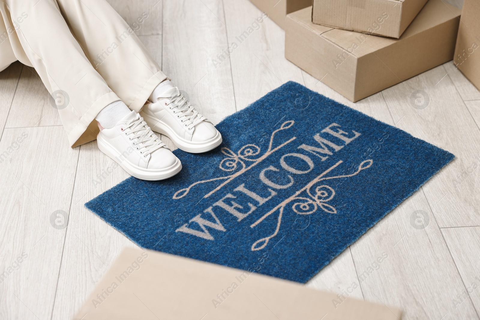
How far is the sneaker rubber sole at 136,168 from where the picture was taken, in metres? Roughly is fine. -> About 1.56 m
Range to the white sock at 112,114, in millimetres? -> About 1571 mm
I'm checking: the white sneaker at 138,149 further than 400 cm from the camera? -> No
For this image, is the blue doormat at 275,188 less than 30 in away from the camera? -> No
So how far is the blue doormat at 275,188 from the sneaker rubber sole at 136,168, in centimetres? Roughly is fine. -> About 34 cm
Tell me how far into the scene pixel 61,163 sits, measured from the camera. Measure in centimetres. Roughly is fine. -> About 162 cm
